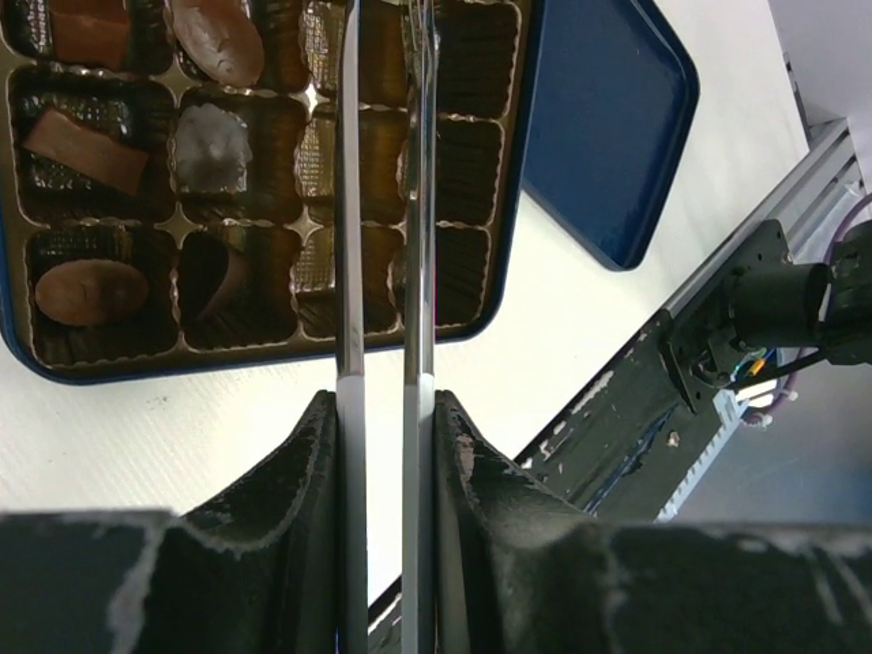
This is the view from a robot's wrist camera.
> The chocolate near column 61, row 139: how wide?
My estimate is 13 mm.
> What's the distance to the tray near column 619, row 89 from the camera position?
Maybe 403 mm.
